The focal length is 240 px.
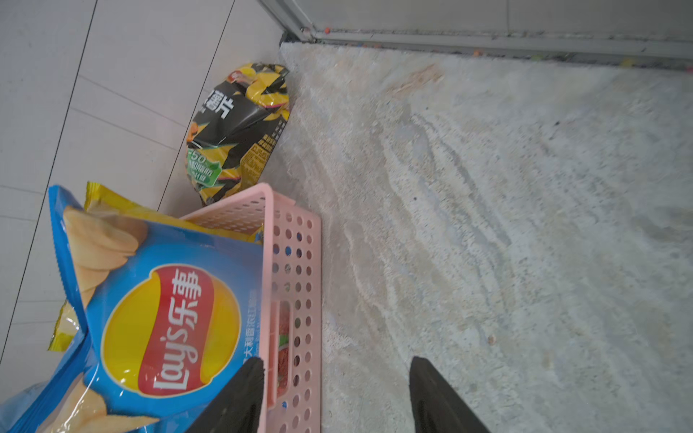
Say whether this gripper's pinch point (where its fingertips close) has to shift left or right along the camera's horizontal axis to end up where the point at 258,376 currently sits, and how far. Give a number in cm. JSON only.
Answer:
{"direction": "left", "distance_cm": 2.5}

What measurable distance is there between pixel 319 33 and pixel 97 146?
34.2cm

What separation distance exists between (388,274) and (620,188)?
0.155 meters

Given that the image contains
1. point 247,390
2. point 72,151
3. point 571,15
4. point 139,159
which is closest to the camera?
point 247,390

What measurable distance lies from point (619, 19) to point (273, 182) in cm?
34.7

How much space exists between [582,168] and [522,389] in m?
0.136

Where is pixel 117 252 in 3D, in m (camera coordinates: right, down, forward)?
(-0.137, 0.013, 0.151)

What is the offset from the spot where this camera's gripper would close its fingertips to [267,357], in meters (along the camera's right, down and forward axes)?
(-0.052, 0.038, 0.085)

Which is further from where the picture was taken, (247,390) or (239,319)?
(239,319)

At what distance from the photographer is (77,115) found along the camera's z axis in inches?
11.49

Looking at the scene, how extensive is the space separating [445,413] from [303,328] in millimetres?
180

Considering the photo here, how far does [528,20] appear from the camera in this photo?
0.667ft

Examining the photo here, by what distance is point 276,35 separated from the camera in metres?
0.388

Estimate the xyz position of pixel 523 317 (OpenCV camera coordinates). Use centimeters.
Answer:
(12.3, 5.4, 15.8)

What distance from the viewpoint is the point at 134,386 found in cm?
14.1

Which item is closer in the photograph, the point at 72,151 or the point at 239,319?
the point at 239,319

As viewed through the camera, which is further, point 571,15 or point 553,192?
point 571,15

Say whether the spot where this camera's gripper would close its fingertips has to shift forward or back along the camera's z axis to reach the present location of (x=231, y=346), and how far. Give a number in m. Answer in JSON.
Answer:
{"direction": "forward", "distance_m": 0.076}

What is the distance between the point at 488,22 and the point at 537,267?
0.697 ft

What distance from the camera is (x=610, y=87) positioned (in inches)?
5.91

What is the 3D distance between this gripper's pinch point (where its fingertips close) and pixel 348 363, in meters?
0.152

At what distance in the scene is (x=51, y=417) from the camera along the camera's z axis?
143mm

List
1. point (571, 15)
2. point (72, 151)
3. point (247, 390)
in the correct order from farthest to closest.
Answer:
point (72, 151) → point (571, 15) → point (247, 390)

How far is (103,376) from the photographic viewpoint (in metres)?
0.136

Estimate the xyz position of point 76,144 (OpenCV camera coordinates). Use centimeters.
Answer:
(-32.4, -9.9, 30.1)

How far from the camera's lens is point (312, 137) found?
1.034ft

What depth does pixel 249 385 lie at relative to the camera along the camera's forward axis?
0.072m
